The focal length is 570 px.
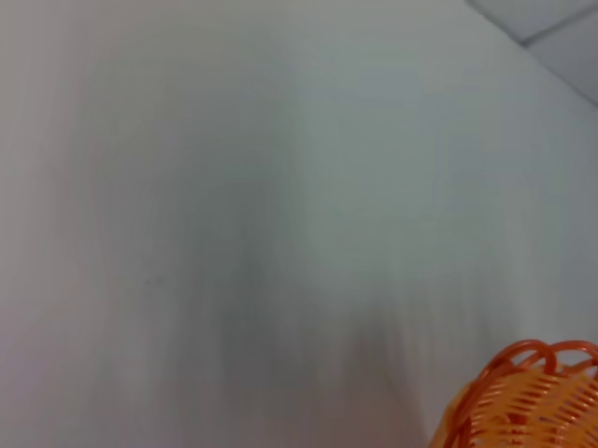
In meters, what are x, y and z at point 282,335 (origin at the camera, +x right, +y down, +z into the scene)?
(-0.004, 0.046, 0.238)

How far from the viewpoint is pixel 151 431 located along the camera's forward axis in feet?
0.616

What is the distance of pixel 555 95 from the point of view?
0.538m

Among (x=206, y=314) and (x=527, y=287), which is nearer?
(x=206, y=314)

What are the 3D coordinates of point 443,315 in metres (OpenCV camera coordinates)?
(0.084, 0.050, 0.321)

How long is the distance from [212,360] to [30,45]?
128 mm

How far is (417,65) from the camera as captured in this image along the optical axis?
0.375 metres

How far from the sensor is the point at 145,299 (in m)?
0.199

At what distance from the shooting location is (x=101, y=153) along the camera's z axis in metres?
0.203

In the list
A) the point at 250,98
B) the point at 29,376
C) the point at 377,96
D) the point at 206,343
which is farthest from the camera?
the point at 377,96

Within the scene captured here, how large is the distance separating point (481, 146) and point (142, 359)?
30.4cm

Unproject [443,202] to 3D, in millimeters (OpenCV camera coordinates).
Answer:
(94, -15, 354)

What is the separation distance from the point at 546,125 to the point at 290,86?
314 mm

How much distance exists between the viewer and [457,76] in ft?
1.346

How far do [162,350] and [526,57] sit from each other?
0.443 m

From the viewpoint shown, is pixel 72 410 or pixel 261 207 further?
pixel 261 207

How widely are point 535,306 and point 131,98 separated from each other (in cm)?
31.3

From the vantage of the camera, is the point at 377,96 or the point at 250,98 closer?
the point at 250,98

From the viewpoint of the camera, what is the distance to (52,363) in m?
0.173

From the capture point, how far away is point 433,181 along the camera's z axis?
353mm

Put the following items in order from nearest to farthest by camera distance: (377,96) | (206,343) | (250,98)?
(206,343)
(250,98)
(377,96)

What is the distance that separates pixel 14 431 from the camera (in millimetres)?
161

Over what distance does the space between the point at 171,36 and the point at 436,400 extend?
0.217m
